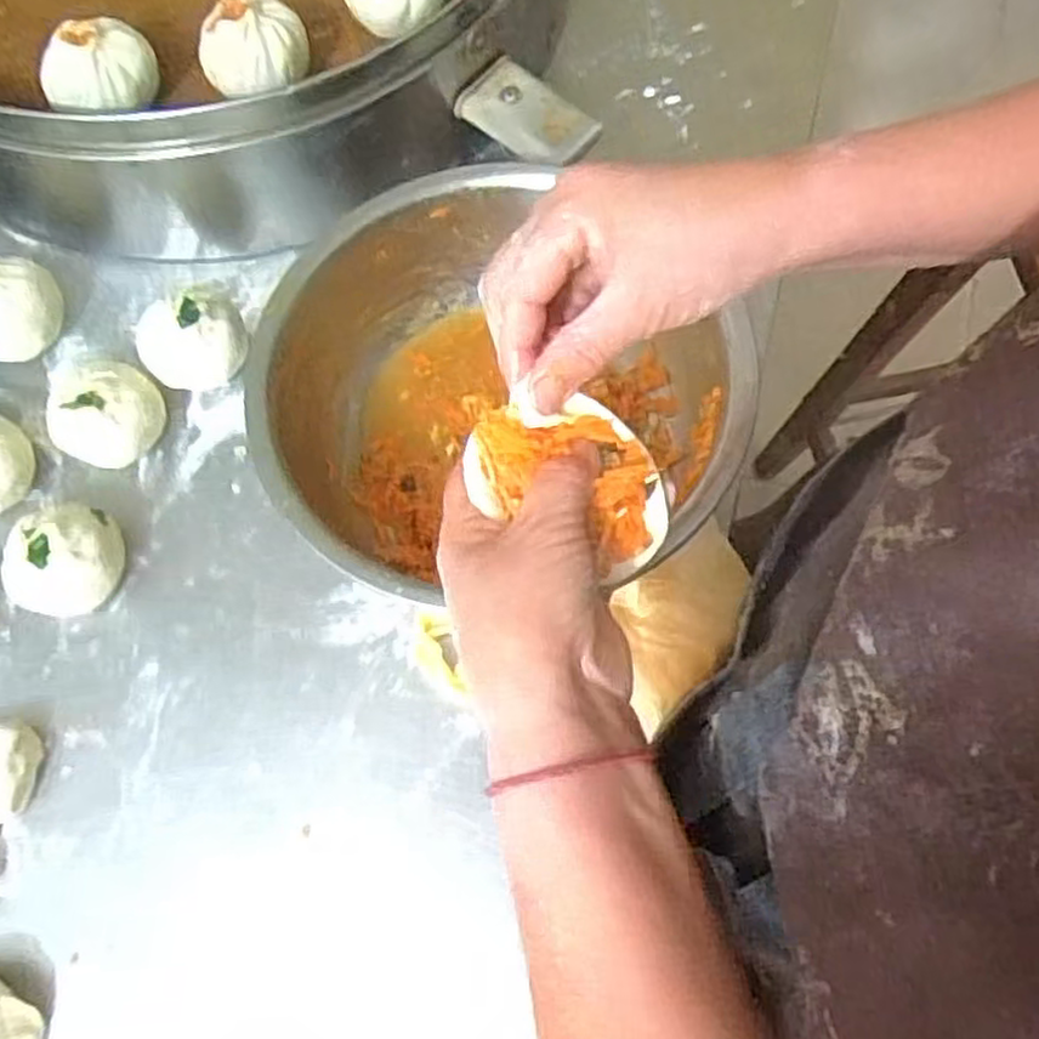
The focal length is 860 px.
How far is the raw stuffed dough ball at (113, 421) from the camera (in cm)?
49.4
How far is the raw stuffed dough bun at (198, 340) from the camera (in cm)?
50.4
